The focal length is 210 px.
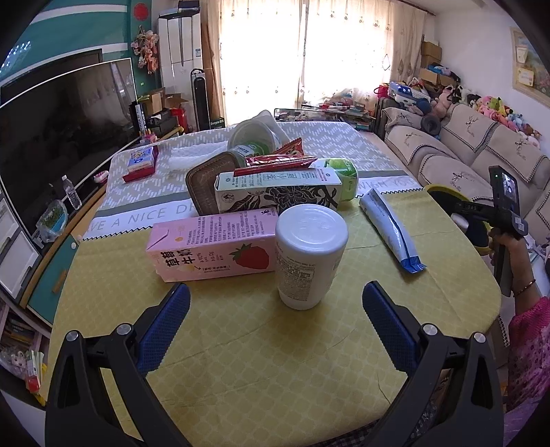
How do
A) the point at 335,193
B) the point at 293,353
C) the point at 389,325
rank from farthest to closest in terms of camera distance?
the point at 335,193
the point at 293,353
the point at 389,325

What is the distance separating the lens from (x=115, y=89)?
117.4 centimetres

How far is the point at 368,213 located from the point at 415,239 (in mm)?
74

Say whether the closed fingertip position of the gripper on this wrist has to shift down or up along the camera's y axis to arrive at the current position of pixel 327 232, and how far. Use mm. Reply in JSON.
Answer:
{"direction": "up", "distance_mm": 31}

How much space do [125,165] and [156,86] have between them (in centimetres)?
228.9

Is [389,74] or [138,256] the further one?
[389,74]

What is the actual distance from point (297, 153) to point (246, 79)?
2740 millimetres

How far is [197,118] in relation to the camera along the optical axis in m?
2.089

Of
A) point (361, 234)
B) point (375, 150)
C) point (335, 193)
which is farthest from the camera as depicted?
point (375, 150)

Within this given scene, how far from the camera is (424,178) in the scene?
121.6cm

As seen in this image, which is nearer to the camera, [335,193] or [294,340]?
[294,340]

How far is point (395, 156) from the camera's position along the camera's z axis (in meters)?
1.673

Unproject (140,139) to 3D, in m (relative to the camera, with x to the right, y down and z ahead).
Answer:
(-1.223, -0.807, 1.553)

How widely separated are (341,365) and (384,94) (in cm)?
287.9

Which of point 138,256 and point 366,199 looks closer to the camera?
point 138,256

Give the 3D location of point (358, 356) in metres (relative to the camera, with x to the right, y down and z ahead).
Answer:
(0.068, 0.104, 0.137)

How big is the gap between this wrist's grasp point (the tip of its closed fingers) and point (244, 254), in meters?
0.055

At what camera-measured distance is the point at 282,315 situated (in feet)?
0.550

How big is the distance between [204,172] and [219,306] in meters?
0.153

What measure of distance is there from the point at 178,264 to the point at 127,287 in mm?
75

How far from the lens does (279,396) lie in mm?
117

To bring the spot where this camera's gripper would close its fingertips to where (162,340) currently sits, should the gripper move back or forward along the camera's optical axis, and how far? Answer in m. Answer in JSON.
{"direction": "back", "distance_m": 0.059}

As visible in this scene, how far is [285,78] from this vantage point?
222.3 cm

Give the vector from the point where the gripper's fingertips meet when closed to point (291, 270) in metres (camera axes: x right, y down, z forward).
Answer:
(0.012, -0.007, 0.001)

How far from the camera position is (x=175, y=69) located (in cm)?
171.6

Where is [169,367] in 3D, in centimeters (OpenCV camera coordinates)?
(-8.3, 11.3, 12.8)

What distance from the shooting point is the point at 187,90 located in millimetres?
1897
